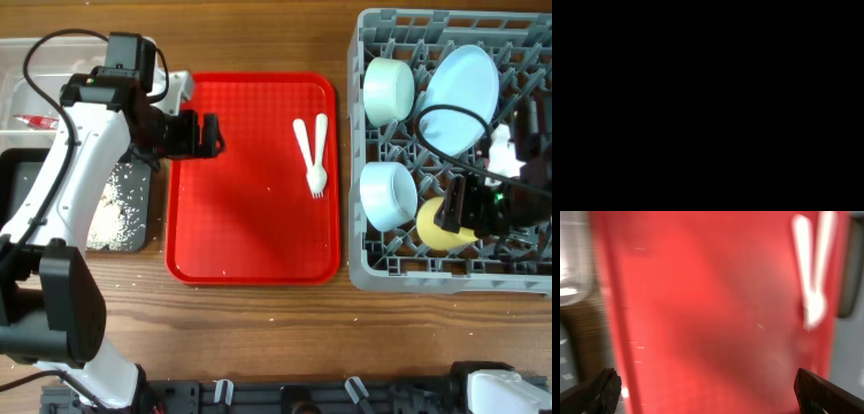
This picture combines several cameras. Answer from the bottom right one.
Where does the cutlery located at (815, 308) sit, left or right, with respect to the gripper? right
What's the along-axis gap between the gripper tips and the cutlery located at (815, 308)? 16.2 centimeters
